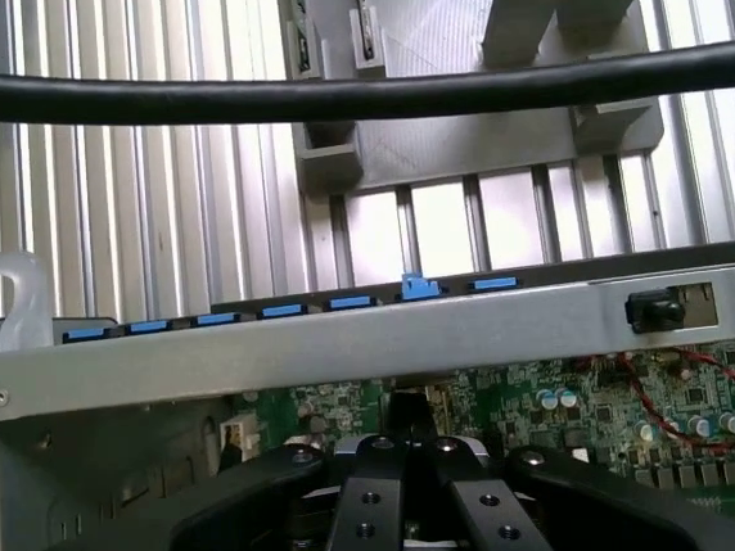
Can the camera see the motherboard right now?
yes

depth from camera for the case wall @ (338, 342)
4.7 inches.

